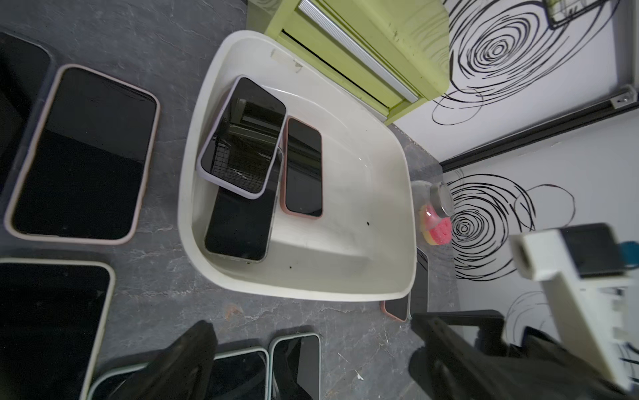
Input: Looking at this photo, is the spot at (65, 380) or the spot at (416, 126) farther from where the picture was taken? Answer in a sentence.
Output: I think the spot at (416, 126).
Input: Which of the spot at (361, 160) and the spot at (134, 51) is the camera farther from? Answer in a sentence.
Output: The spot at (361, 160) lies farther out.
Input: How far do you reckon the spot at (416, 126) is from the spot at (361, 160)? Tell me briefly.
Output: Straight line: 0.307 m.
